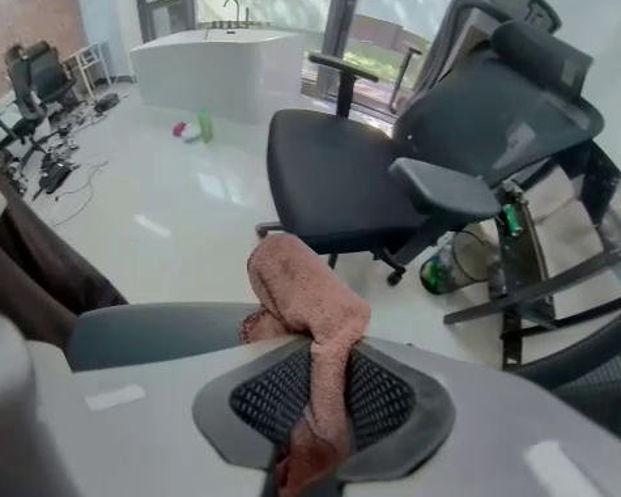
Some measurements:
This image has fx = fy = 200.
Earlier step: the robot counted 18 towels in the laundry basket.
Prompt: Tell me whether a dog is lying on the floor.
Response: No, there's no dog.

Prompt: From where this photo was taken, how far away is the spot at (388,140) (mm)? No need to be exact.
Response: About 630 mm.

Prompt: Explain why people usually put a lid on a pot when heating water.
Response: A lid traps heat and steam, so the water boils faster.

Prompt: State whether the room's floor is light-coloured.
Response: Yes, it is.

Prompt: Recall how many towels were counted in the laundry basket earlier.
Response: 18 towels

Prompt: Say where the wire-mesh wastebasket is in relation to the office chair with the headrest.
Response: The wastebasket is on the floor next to the chair.

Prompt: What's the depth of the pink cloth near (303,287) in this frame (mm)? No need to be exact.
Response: About 113 mm.

